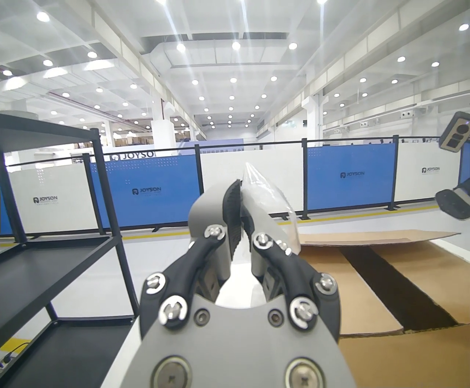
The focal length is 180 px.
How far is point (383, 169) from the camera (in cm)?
253.4
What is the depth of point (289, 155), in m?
2.426
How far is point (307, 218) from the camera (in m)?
2.590
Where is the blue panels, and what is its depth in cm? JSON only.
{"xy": [351, 191], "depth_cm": 257.9}
